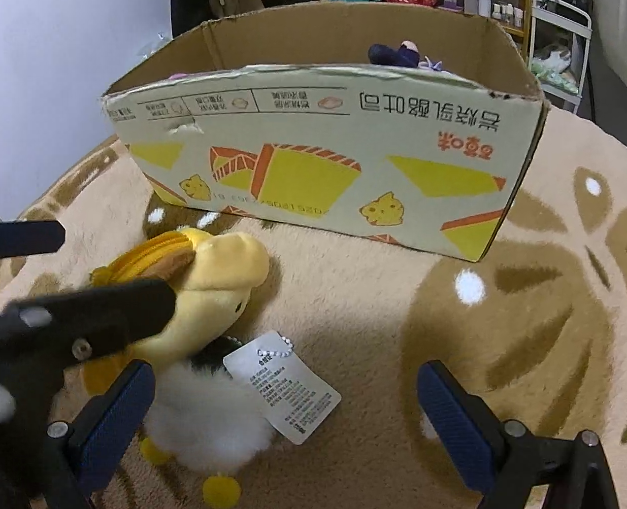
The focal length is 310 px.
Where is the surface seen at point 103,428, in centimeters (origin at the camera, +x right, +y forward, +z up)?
(-5.4, 5.9, -4.5)

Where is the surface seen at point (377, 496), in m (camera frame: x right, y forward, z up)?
(0.033, 0.111, -0.110)

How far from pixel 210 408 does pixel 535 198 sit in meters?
0.254

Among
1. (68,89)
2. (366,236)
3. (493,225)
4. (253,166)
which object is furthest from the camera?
(68,89)

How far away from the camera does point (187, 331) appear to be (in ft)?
0.387

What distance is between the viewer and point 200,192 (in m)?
0.208

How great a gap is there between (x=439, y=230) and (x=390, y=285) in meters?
0.042

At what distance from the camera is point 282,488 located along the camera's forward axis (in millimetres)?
117

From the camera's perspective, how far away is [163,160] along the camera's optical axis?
0.185 meters

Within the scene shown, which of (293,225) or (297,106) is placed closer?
(297,106)

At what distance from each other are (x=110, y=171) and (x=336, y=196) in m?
0.278

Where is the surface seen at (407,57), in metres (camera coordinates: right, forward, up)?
(0.062, 0.165, 0.126)

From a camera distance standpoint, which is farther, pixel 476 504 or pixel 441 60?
pixel 441 60

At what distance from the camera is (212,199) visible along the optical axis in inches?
8.29

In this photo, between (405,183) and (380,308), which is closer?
(405,183)

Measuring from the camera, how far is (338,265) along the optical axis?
0.610 feet

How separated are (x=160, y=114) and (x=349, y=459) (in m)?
0.205

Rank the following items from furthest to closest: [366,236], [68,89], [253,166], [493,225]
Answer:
[68,89], [366,236], [253,166], [493,225]

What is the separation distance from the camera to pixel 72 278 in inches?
8.27

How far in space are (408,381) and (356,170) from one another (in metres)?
0.107

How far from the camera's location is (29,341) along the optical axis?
0.041 meters

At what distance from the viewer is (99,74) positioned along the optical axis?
0.811 meters

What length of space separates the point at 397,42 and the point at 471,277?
18.1 centimetres
